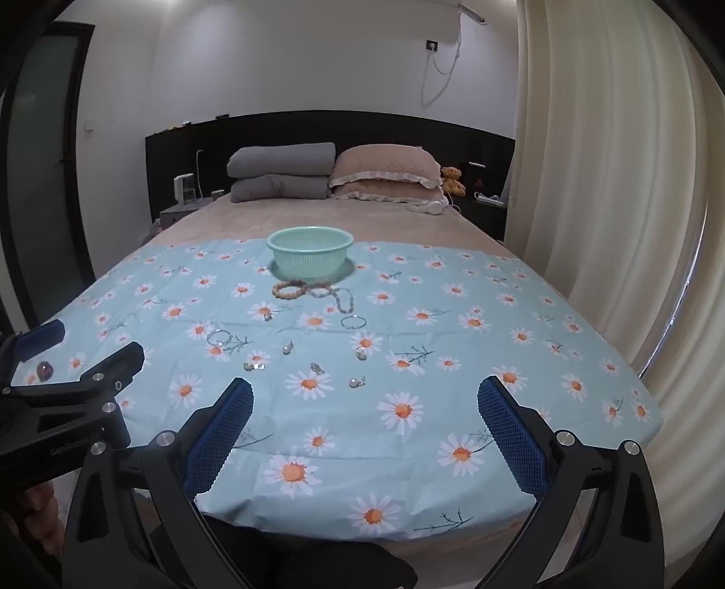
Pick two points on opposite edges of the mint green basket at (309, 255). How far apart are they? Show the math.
Actual span ~ 16.5 cm
Opposite edges: (273, 253), (346, 253)
Span in the image = 346 - 273 = 73 px
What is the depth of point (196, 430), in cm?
7.0
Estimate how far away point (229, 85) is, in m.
1.463
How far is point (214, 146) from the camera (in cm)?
166.4
